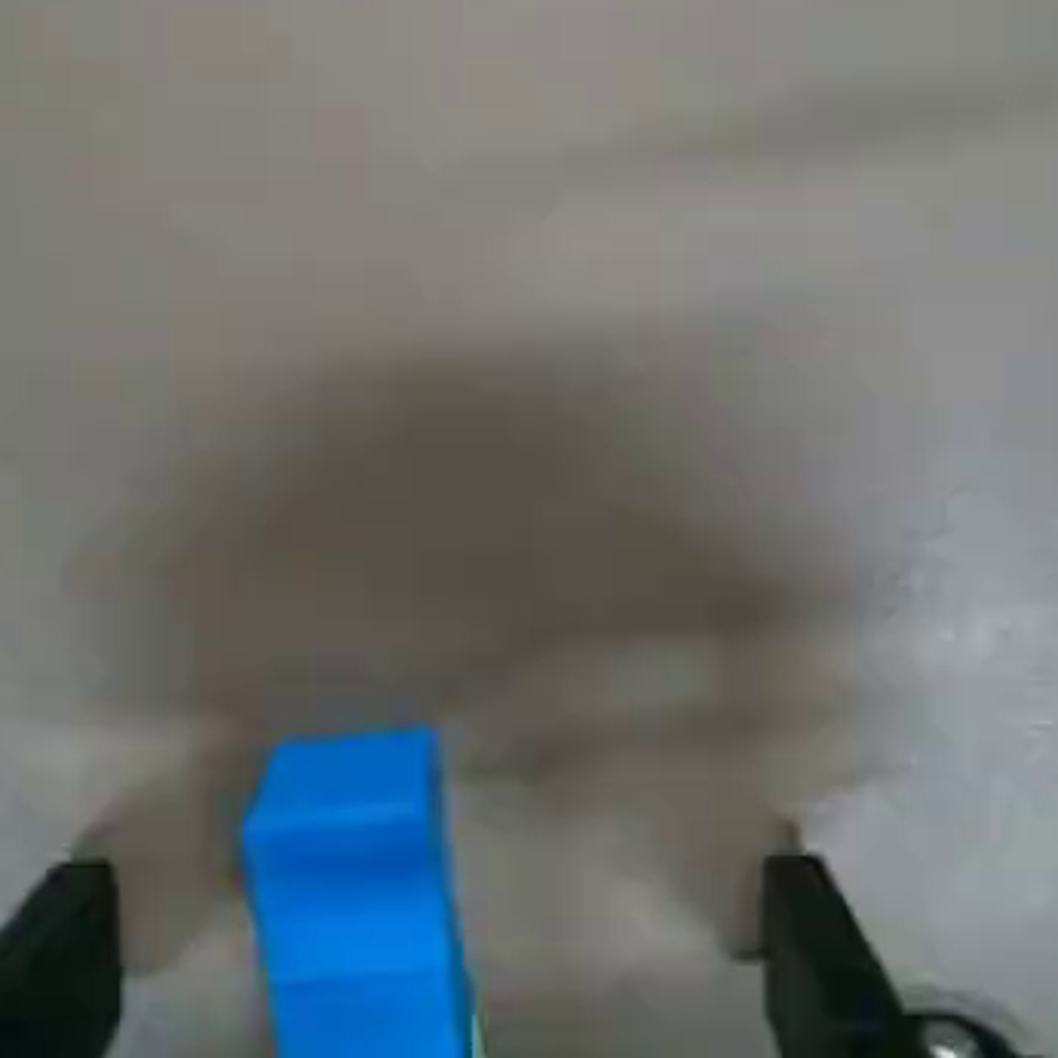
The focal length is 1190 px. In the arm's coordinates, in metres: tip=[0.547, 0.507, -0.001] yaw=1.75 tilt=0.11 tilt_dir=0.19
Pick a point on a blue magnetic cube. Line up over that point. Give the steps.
Blue magnetic cube: at (345, 820)
Going straight down, the gripper lands at: (451, 871)
Offset right in the image ≈ -0.009 m
Offset up in the image ≈ 0.025 m
Image right, in the arm's axes = (cos(yaw), sin(yaw)) = (cos(1.75), sin(1.75)) = (-0.178, 0.984)
Image up, in the arm's axes = (-sin(yaw), cos(yaw)) = (-0.984, -0.178)
Move = offset right * image right + offset up * image up = -0.009 * (-0.178, 0.984) + 0.025 * (-0.984, -0.178) = (-0.023, -0.013) m
Goal = tip + move = (0.547, 0.507) + (-0.023, -0.013) = (0.524, 0.494) m
Distance to move = sqrt((-0.023)^2 + (-0.013)^2) = 0.026 m
Lined up to begin with (within 0.02 m)? 0.026 >= 0.02, so no
